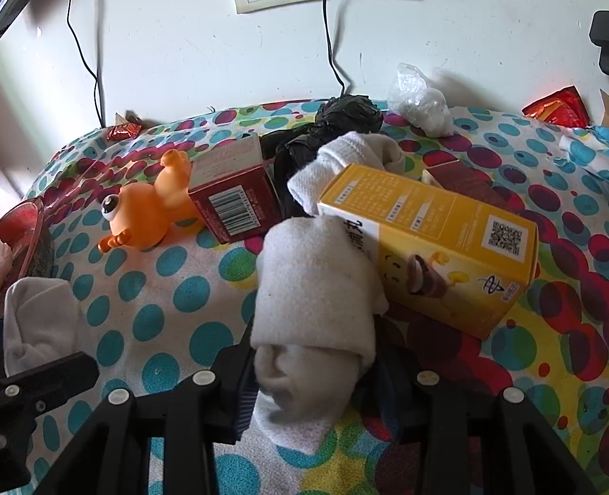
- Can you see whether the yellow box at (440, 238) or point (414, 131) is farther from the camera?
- Point (414, 131).
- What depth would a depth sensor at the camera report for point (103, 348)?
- 14.3 centimeters.
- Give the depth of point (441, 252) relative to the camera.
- 9.2 centimeters.
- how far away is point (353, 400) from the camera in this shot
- 10.9 centimeters.
